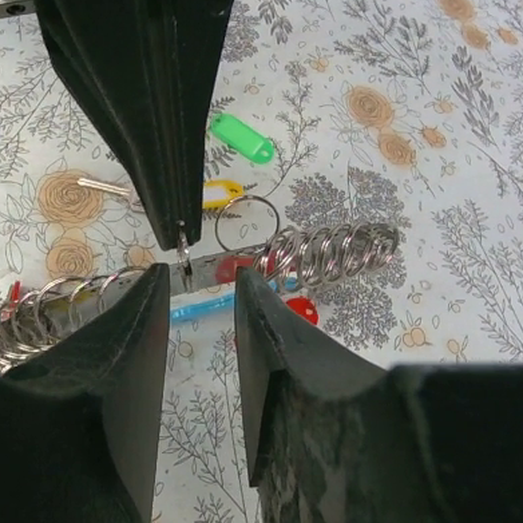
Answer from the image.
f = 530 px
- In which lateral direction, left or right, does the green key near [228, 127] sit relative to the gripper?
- right
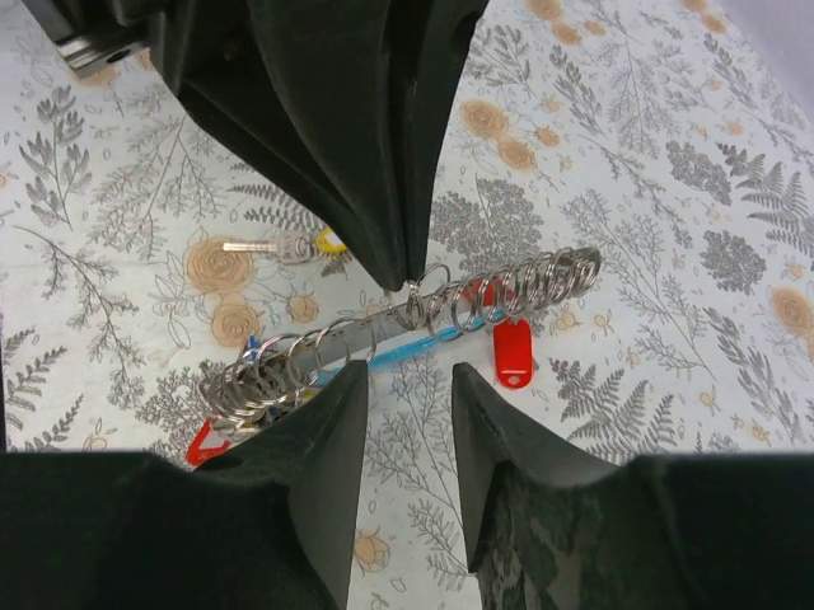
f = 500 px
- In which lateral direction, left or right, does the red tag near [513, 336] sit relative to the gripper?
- right
